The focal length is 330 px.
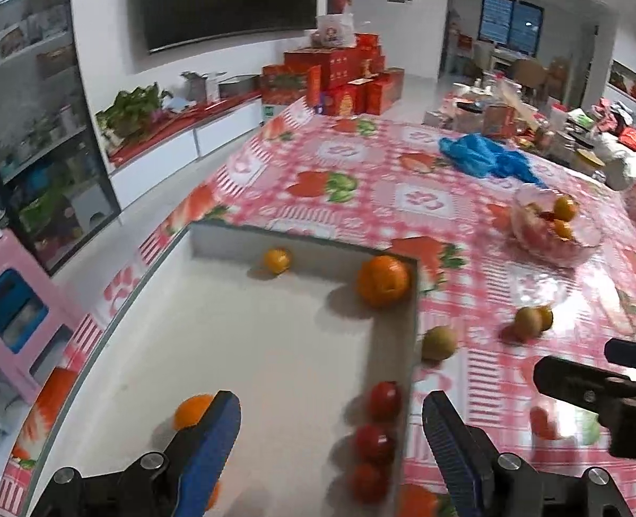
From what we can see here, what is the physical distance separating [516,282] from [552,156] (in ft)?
3.02

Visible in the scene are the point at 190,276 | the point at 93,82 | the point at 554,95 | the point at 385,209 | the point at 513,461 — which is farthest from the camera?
the point at 554,95

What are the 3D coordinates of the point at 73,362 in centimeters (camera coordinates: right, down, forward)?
(-18.5, 6.9, 18.7)

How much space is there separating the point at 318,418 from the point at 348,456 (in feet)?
0.11

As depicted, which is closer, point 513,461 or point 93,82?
point 513,461

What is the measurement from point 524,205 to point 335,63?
7.023ft

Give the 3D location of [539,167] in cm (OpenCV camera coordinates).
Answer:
(43.9, -20.3, 53.5)

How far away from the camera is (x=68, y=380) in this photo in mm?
176

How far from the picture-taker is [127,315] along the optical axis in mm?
219

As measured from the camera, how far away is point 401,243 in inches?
12.94

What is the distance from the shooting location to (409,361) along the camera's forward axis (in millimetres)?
195

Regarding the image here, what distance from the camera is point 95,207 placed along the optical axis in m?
1.23

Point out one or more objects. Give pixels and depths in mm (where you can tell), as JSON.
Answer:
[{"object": "glass bowl", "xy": [540, 250]}, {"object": "white shallow box", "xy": [275, 350], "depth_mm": 229}, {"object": "pink stool", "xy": [9, 313]}, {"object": "blue plastic bag", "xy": [481, 154], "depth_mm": 479}]

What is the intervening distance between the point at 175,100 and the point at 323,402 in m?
1.96

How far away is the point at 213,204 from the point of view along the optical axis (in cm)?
36.5

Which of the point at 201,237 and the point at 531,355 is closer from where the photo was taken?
the point at 531,355

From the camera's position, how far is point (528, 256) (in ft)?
1.06

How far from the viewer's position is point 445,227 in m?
0.35
